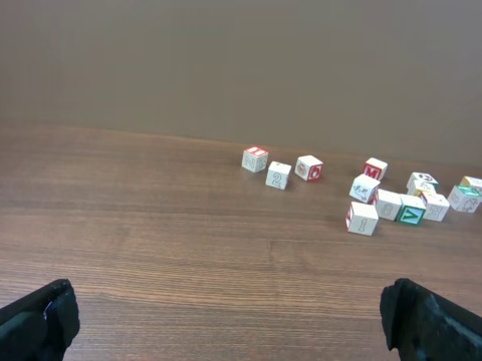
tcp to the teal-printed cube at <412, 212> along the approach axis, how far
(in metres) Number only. 0.310
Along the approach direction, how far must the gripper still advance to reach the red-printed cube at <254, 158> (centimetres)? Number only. 41.5
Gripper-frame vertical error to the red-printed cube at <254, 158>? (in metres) 0.126 down
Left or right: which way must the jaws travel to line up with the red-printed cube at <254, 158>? right
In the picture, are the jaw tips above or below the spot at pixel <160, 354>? above
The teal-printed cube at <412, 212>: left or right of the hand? right
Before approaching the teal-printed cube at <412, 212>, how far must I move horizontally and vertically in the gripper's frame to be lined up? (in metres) 0.243 to the right and 0.162 down
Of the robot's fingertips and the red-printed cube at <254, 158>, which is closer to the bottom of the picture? the robot's fingertips
